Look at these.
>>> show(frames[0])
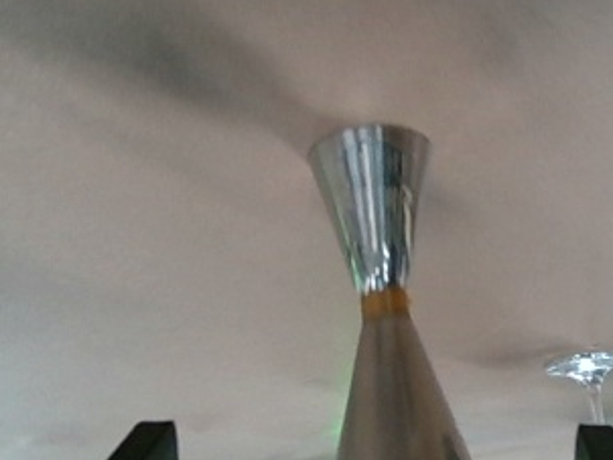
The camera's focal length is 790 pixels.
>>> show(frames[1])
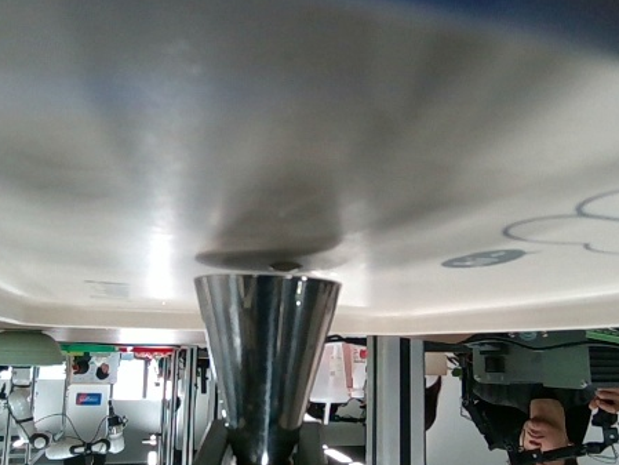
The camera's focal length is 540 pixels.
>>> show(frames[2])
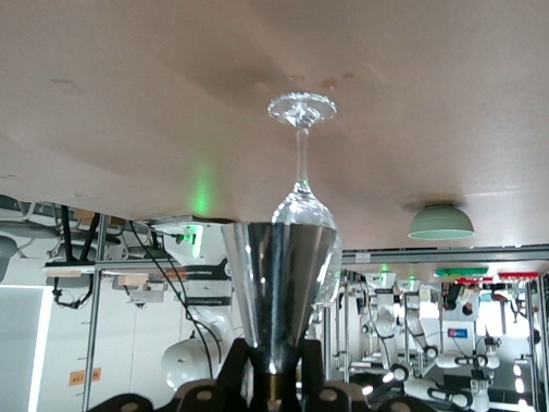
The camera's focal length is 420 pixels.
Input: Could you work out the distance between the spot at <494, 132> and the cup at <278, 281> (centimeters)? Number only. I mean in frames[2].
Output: 42.8
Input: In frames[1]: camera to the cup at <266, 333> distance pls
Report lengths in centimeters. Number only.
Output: 13.0
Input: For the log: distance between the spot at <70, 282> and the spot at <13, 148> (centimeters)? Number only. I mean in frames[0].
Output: 12.4
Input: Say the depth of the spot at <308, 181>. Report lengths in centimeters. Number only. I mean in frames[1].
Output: 8.4
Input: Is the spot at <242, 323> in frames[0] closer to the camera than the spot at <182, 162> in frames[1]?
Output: No.
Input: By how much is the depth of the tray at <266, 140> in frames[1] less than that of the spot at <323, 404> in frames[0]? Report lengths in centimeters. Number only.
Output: 62.9
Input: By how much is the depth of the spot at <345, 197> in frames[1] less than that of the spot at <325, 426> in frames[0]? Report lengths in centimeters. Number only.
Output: 72.2
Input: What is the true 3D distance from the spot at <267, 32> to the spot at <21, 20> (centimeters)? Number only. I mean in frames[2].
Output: 17.3
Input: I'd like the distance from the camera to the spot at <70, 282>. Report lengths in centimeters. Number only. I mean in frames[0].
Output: 35.6
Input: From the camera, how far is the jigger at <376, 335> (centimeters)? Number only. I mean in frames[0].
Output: 23.1
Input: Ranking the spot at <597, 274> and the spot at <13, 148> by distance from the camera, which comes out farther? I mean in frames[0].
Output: spot at <597, 274>
